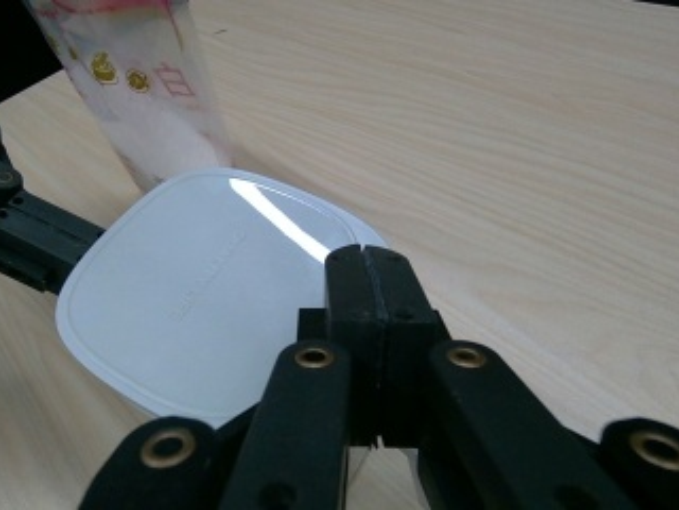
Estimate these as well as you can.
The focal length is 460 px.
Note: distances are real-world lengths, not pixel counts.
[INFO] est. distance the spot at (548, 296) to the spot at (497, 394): 8 inches
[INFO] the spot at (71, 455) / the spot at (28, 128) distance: 13 inches
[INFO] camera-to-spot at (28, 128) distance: 16 inches
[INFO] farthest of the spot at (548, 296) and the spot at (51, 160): The spot at (51, 160)
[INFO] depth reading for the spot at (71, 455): 9 inches
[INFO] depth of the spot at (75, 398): 9 inches
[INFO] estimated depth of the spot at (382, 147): 13 inches
